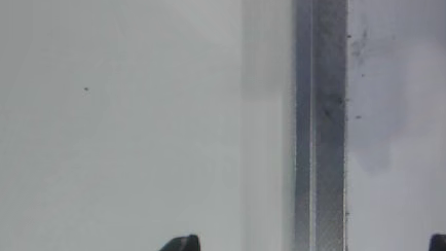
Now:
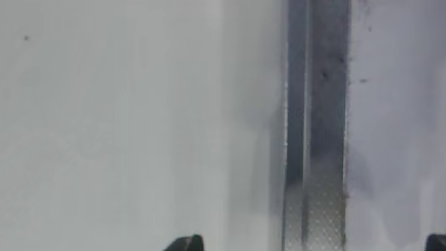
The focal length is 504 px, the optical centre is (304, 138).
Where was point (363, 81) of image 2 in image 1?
[358, 117]
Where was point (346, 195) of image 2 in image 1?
[347, 212]
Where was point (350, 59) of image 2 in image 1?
[347, 99]
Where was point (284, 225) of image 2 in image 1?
[295, 238]
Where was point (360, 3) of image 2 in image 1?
[354, 55]
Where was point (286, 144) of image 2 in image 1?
[296, 170]
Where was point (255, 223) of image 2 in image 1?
[271, 237]
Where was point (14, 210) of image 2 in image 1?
[74, 228]
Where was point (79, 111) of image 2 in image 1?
[129, 146]
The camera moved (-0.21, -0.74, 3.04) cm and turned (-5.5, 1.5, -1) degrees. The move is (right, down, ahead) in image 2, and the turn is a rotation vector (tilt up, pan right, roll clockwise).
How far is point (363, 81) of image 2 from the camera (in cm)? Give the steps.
Same point in image 1: (358, 117)
Lens distortion: small
Without the rotation = (358, 117) rotated by (5.5, -1.5, 1) degrees = (346, 69)
Parallax in x = 346 - 363 = -17 px
Pixels from centre = 346 - 304 = 42 px
Depth = (focal length * move right - pixels from centre * move ahead) / parallax = (504 * (-0.21) - 42 * 3.04) / (-17) = (-105.84 - 127.68) / (-17) = -233.52 / (-17) = 13.7 cm
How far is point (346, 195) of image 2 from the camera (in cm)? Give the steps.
Same point in image 1: (347, 212)
Lens distortion: small
Without the rotation = (347, 212) rotated by (5.5, -1.5, 1) degrees = (333, 164)
Parallax in y = 164 - 195 = -31 px
Pixels from centre = 164 - 138 = 26 px
Depth = (focal length * move down - pixels from centre * move ahead) / parallax = (504 * (-0.74) - 26 * 3.04) / (-31) = (-372.96 - 79.04) / (-31) = -452 / (-31) = 14.6 cm
